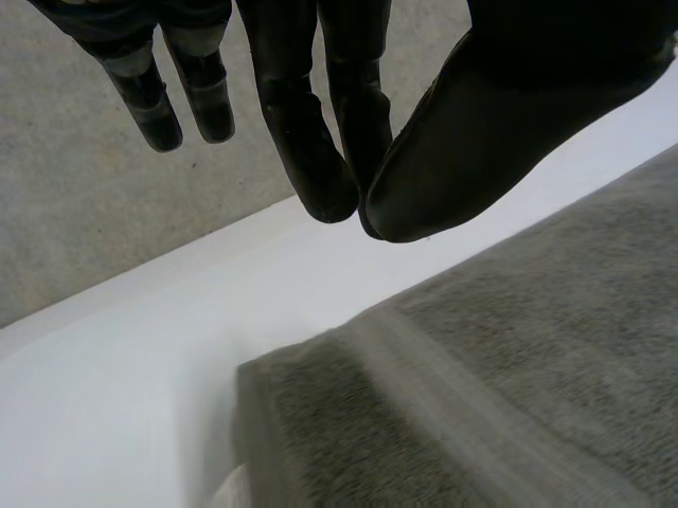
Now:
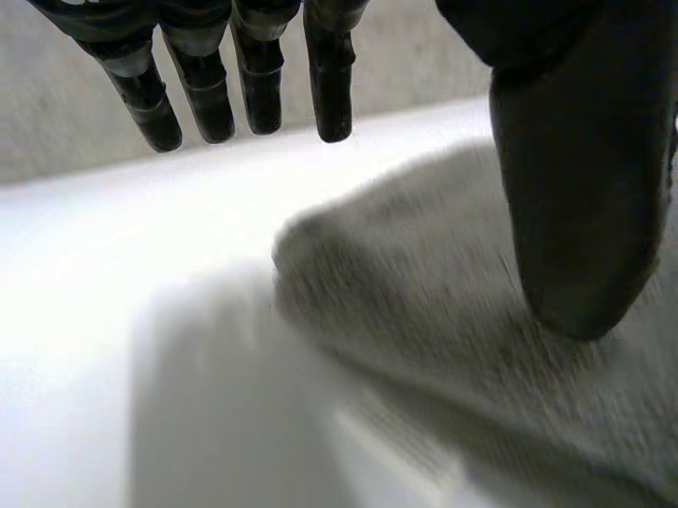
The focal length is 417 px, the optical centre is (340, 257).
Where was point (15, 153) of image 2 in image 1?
[175, 217]
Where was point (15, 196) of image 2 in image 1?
[188, 256]
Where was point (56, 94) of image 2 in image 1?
[204, 154]
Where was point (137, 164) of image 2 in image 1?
[280, 205]
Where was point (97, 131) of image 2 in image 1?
[241, 181]
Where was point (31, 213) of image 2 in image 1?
[218, 267]
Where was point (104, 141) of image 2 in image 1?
[247, 189]
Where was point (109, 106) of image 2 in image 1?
[248, 155]
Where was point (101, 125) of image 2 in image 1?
[243, 175]
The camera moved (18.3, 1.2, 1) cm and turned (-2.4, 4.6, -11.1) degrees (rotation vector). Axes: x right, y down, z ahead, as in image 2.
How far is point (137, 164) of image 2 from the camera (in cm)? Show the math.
In image 1: (280, 205)
Lens distortion: small
Without the rotation = (280, 205) rotated by (2.4, -4.6, 11.1) degrees = (258, 172)
Disparity in x = 258 - 137 = 121 px
Pixels from centre = 258 - 340 = -82 px
Depth = (focal length · move right - pixels from centre · move ahead) / disparity = (417 · 18.3 - (-82) · 1) / 121 = (7631.1 - (-82)) / 121 = 7713.1 / 121 = 63.7 cm
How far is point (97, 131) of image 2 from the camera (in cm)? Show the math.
In image 1: (241, 181)
Lens distortion: small
Without the rotation = (241, 181) rotated by (2.4, -4.6, 11.1) degrees = (223, 140)
Disparity in x = 223 - 97 = 126 px
Pixels from centre = 223 - 340 = -117 px
Depth = (focal length · move right - pixels from centre · move ahead) / disparity = (417 · 18.3 - (-117) · 1) / 126 = (7631.1 - (-117)) / 126 = 7748.1 / 126 = 61.5 cm
